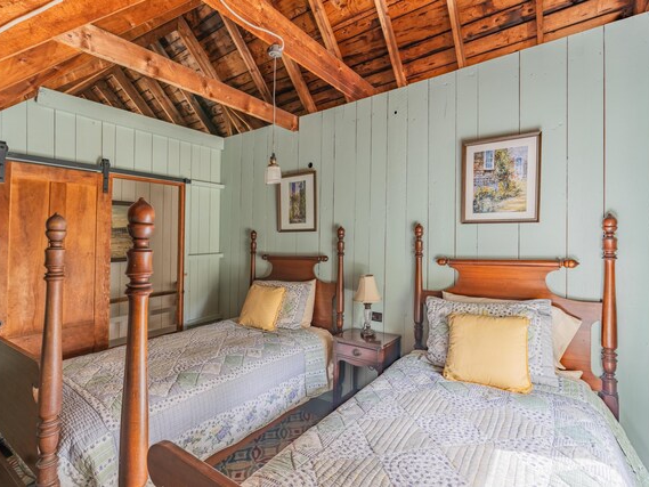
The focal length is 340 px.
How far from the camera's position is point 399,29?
2.73m

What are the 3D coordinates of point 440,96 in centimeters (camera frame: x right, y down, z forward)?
(90, -114, 265)

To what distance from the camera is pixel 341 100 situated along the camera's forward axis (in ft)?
11.1

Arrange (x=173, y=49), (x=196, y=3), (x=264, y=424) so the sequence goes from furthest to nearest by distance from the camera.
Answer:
(x=173, y=49) > (x=196, y=3) > (x=264, y=424)

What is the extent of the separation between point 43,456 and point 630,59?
3.46m

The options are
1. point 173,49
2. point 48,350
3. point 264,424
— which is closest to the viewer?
point 48,350

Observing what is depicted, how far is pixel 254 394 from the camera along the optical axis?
2.19 m

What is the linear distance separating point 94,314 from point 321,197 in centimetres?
234

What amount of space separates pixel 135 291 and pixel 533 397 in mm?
1860

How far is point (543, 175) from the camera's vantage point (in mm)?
2264

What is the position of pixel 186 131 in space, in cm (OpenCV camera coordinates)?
(-154, -125, 378)

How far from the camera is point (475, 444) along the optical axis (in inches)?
51.7

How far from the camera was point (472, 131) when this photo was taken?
2.52m

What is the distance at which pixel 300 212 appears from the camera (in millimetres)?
3414

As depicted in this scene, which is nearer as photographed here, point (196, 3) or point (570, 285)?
point (570, 285)

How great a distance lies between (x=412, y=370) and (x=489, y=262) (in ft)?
3.07

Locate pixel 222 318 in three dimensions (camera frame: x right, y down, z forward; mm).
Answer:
(-1238, 916, 4121)

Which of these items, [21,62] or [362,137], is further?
[362,137]

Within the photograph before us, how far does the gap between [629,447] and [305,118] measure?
330cm

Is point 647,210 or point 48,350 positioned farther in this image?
point 647,210

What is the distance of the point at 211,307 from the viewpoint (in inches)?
162

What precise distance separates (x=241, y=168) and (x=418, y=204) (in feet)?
7.17

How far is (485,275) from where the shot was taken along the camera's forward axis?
241 centimetres
